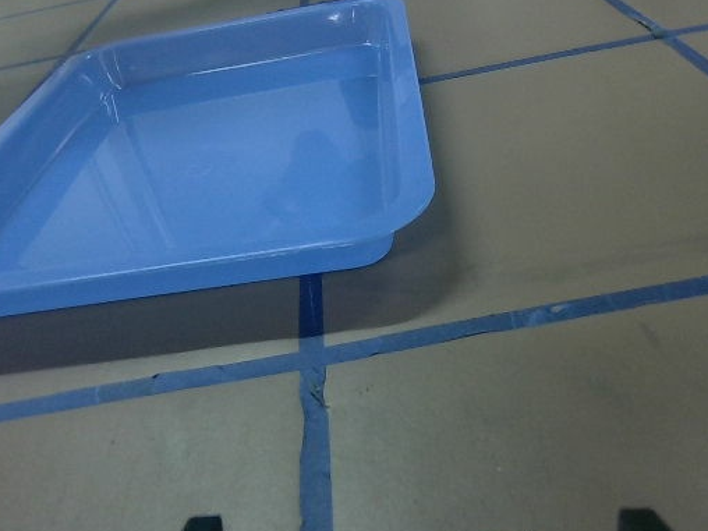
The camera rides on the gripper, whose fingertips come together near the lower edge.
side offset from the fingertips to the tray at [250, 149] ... 3.4 inches left.
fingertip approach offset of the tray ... 10.0 inches.
